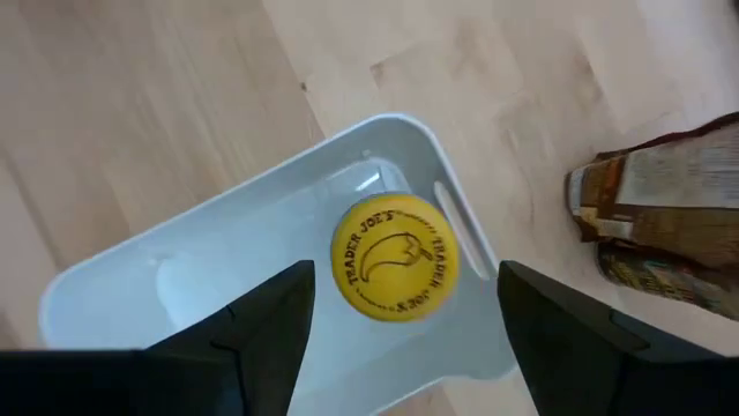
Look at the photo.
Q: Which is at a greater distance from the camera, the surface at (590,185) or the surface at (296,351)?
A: surface at (590,185)
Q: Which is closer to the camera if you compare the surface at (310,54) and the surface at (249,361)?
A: surface at (249,361)
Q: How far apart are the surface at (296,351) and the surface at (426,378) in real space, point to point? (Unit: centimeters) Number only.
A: 13.8
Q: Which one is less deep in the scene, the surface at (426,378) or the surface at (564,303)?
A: surface at (564,303)
